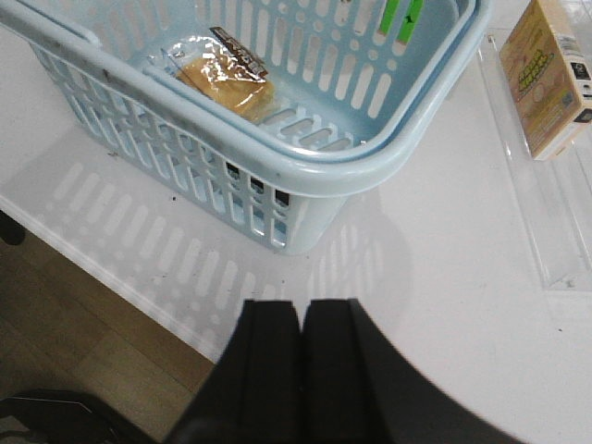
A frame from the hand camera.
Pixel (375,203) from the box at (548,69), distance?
0.219 meters.
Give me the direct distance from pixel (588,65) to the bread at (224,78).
0.344 meters.
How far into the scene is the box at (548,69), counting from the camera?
0.456 meters.
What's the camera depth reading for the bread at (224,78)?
0.416 meters.
